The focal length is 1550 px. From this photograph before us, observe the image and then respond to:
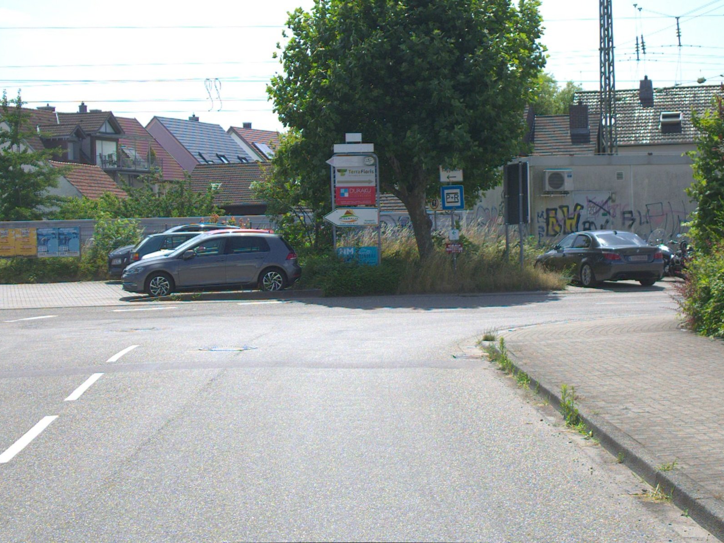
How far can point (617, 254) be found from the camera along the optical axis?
38271mm

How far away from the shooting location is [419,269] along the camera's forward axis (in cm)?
3741

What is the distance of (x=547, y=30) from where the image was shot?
129ft

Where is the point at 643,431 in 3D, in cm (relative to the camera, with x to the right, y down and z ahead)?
(204, 115, 1125)

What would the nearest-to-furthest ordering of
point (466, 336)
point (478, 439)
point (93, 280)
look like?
point (478, 439) → point (466, 336) → point (93, 280)

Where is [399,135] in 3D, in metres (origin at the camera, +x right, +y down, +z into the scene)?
(0.91, -3.27, 37.62)

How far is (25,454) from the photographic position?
1108 cm

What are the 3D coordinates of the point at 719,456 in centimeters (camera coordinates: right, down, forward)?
(228, 117, 993)

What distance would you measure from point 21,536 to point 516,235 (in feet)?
118

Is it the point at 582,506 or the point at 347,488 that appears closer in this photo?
the point at 582,506

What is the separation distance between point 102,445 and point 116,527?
3400mm

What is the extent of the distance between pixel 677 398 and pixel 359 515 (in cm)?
545

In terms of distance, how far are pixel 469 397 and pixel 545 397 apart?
0.73 metres

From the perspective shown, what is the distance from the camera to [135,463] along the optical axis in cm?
1050

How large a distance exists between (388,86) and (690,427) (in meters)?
27.2

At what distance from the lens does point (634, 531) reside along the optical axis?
8.10 meters

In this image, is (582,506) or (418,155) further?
(418,155)

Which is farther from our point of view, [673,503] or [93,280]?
[93,280]

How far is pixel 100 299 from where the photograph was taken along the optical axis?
35.2m

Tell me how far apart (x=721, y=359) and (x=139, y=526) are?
981 cm

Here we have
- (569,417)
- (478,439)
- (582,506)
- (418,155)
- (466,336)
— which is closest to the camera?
(582,506)

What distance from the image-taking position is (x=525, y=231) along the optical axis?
4769 cm

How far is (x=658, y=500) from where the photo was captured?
9.06 meters
